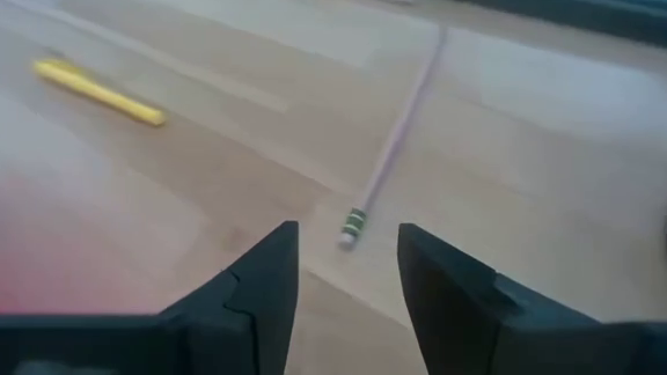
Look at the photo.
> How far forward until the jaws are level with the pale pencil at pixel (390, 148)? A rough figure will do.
Approximately 122 mm
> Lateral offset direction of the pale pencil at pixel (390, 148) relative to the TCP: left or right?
Right
